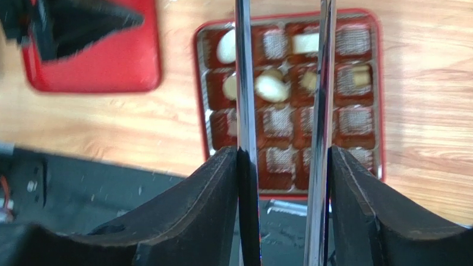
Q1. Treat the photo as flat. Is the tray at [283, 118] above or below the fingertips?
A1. Above.

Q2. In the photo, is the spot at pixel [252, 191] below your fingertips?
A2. Yes.

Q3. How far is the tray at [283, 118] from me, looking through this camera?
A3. 42.1cm.

